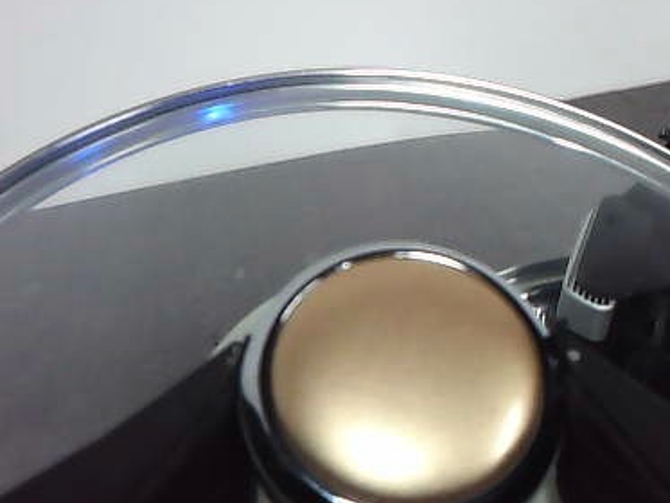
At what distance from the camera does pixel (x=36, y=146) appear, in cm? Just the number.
84.7

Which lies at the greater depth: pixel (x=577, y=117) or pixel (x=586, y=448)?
pixel (x=577, y=117)

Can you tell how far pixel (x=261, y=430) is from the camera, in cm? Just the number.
10.1

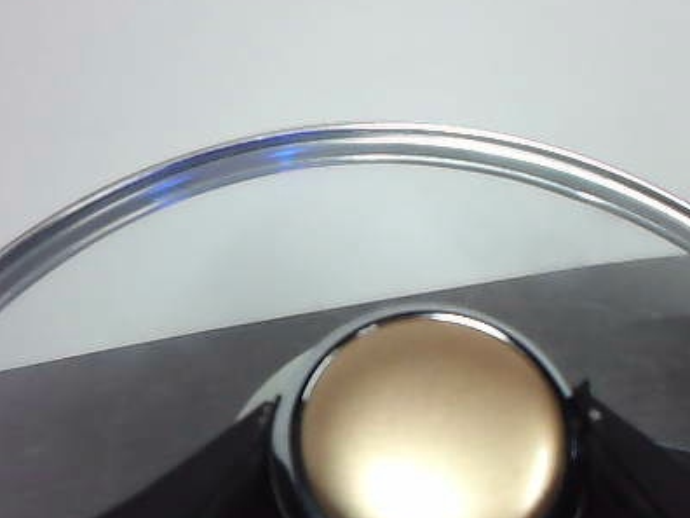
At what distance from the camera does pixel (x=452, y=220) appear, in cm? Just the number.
86.9

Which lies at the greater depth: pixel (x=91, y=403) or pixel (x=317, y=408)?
pixel (x=91, y=403)

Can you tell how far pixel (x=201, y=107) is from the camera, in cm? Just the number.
77.8

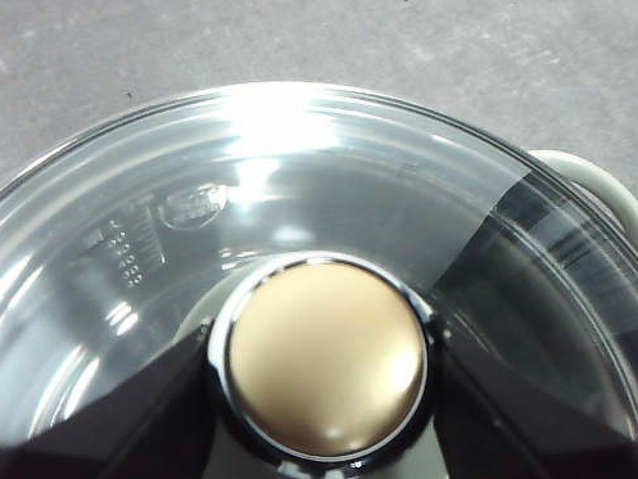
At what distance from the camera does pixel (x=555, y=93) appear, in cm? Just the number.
40.6

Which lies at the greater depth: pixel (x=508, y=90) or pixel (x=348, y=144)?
pixel (x=508, y=90)

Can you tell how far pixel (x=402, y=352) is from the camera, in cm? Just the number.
10.8

